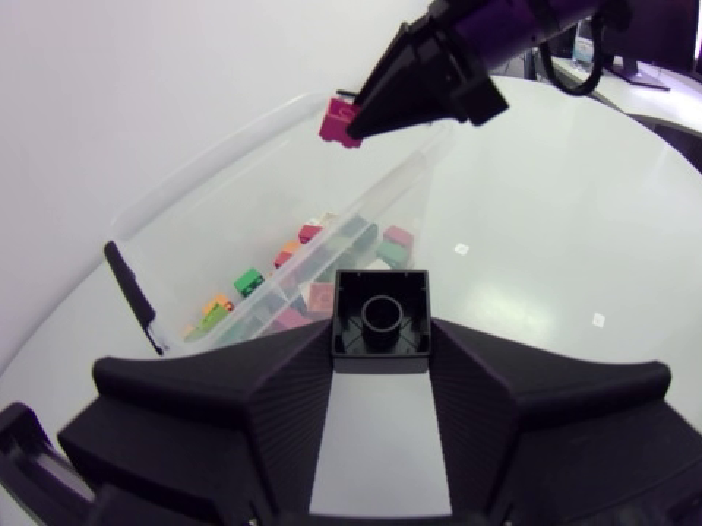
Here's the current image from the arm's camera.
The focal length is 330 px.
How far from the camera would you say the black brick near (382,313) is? Approximately 11.1 cm
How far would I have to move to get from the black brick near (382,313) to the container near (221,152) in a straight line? Approximately 26.0 cm
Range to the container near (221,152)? Approximately 29.4 cm
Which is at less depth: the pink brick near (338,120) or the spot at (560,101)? The pink brick near (338,120)
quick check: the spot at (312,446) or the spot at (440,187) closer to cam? The spot at (312,446)
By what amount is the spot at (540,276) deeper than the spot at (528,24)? Approximately 22.5 cm
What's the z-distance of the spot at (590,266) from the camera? Approximately 34.8 cm
